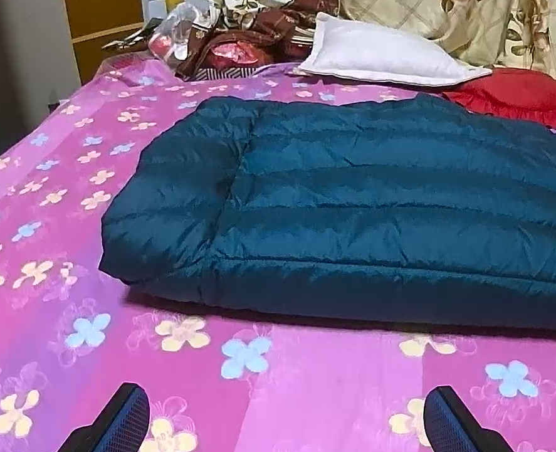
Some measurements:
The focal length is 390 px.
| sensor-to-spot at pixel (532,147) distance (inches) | 13.7 |
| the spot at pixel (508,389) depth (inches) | 8.8 |
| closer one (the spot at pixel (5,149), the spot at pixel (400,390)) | spot at pixel (400,390) |
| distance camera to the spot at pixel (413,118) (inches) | 14.0 |
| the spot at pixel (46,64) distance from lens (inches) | 54.1 |
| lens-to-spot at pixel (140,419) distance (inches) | 3.8 |
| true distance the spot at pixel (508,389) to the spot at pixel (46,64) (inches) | 73.0 |
